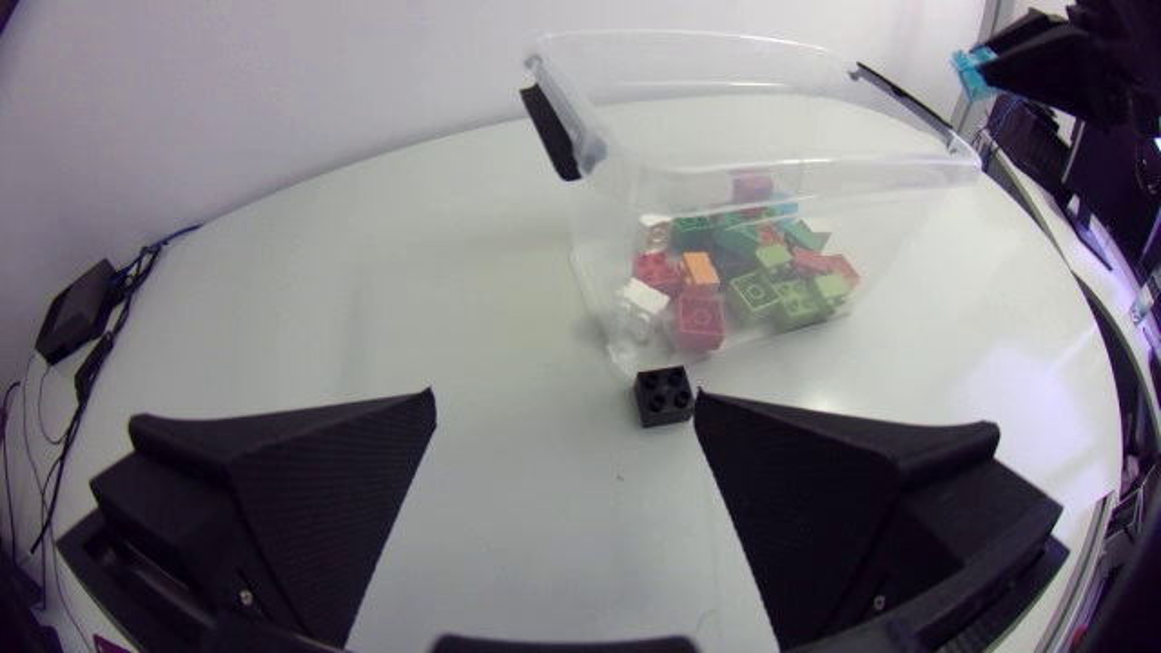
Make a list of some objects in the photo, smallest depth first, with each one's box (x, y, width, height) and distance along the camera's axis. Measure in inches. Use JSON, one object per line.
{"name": "clear plastic bin", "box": [526, 31, 454, 343], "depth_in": 4.9}
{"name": "red toy brick", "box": [733, 174, 40, 29], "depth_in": 4.9}
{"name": "white toy brick", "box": [640, 214, 33, 40], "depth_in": 6.1}
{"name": "green toy brick", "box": [671, 216, 44, 36], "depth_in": 6.3}
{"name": "red toy brick", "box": [633, 252, 47, 44], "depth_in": 6.9}
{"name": "green toy brick", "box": [784, 221, 45, 31], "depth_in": 6.9}
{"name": "orange toy brick", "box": [680, 252, 40, 44], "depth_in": 7.3}
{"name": "green toy brick", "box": [755, 243, 38, 33], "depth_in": 7.5}
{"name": "red toy brick", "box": [793, 247, 40, 27], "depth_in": 7.9}
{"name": "white toy brick", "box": [617, 278, 52, 65], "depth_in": 8.0}
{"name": "green toy brick", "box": [726, 272, 52, 54], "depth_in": 8.7}
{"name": "red toy brick", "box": [673, 296, 51, 56], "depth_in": 9.0}
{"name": "black toy brick", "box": [633, 366, 62, 62], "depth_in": 9.4}
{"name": "green toy brick", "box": [811, 274, 40, 34], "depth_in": 9.5}
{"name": "green toy brick", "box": [771, 279, 53, 51], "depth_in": 9.9}

